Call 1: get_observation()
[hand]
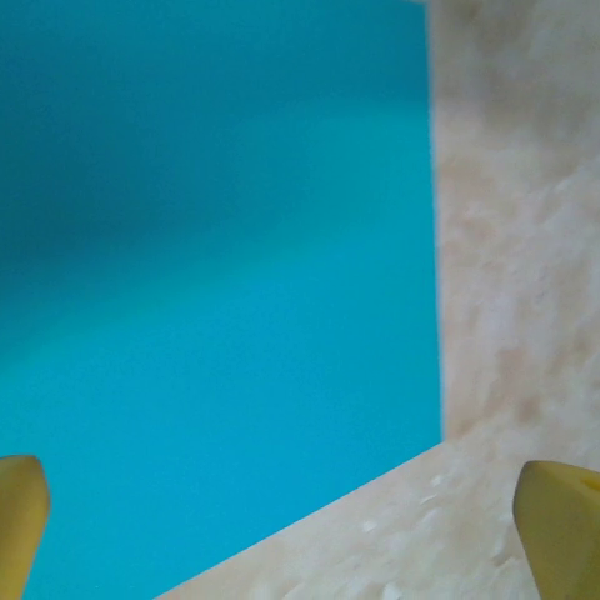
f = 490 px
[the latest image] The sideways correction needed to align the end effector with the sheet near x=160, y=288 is 3.6 cm left.
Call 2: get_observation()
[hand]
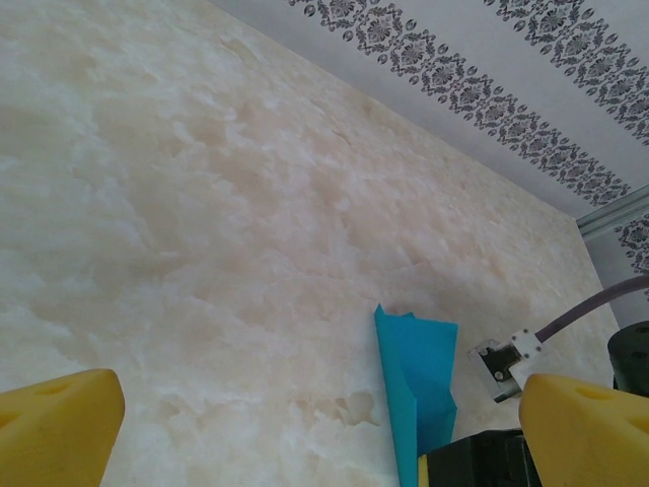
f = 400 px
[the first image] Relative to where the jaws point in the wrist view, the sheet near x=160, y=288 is 1.2 cm up.
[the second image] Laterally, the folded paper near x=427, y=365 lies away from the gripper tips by 10.0 cm right.
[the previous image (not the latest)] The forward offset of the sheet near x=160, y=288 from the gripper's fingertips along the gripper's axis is 6.5 cm.
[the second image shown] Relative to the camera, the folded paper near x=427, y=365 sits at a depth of 37.2 cm.
